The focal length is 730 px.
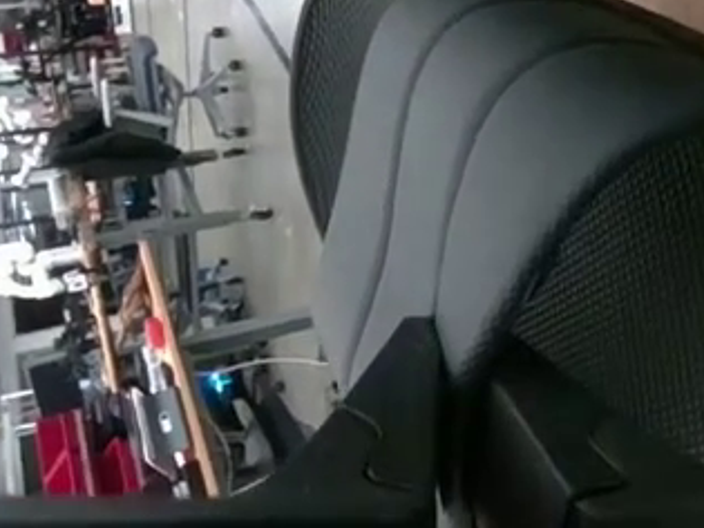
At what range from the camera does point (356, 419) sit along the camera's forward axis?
0.073 m

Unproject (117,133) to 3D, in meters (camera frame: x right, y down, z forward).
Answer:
(-1.155, -0.648, 3.577)

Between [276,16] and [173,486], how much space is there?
6.229 feet

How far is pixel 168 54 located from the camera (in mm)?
4167

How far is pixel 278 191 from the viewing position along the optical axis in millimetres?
3414

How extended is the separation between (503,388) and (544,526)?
18mm

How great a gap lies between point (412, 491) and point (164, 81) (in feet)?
14.157

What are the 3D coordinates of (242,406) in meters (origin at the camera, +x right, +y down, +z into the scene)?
(-0.446, 0.580, 3.024)

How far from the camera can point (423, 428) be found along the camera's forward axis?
0.071 meters

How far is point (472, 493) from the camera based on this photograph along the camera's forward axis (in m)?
0.092

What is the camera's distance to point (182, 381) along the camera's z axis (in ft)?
7.821

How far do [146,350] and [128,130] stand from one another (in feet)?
4.755

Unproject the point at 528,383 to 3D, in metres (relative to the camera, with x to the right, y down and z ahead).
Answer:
(0.020, 0.013, 0.080)

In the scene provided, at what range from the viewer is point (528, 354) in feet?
0.294

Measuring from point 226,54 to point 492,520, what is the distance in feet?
13.037

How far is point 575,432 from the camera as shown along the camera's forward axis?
0.069 metres

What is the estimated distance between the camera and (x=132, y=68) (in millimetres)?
3992
